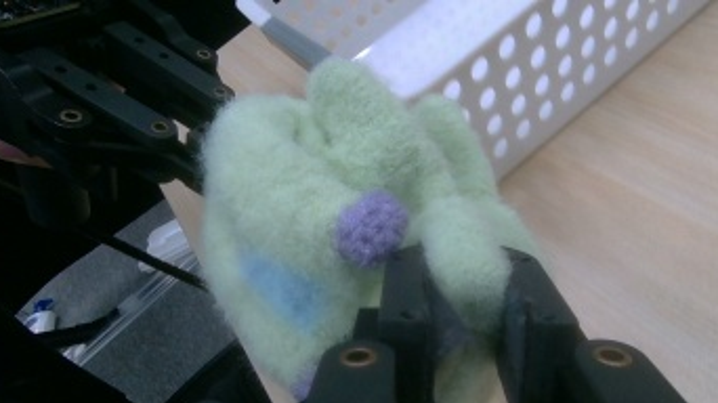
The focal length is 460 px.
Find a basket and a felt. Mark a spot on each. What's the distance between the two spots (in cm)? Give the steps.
Basket: pixel (519, 57), depth: about 19.0 cm
Felt: pixel (349, 173), depth: about 9.5 cm
Difference in the image plane: about 8.7 cm
Depth difference = 19.0 - 9.5 = 9.5 cm
Total distance = sqrt(difference in the image plane^2 + depth difference^2) = sqrt(8.7^2 + 9.5^2) = 12.9 cm
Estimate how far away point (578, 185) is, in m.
0.219
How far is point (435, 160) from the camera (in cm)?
9.7
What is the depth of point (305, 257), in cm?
9.1
